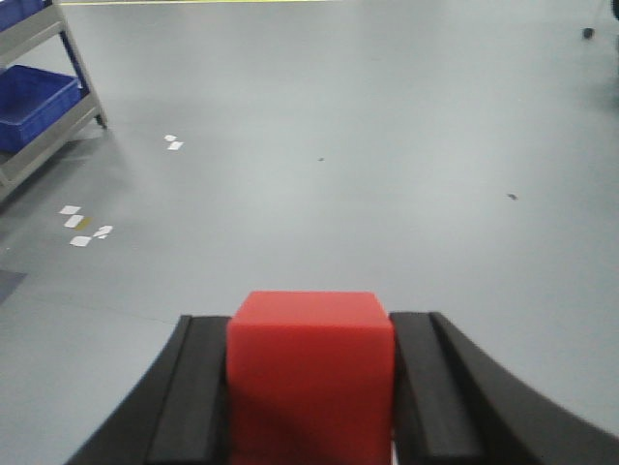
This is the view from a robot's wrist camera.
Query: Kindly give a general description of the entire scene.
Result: A red object is held between two dark gripper fingers at the bottom of the view, above a broad, smooth grey surface. Several small pale pieces and a few dark specks are scattered on the surface. A metal rack holding blue containers stands at the upper left.
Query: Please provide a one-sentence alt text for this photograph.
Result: A dark gripper holds a red block above a smooth grey surface.
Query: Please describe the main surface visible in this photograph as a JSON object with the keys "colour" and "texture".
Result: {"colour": "grey", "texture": "smooth"}
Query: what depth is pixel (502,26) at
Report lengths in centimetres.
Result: 258.2 cm
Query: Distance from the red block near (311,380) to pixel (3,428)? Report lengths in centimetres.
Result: 143.9 cm
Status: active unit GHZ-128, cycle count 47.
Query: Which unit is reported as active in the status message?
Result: GHZ-128
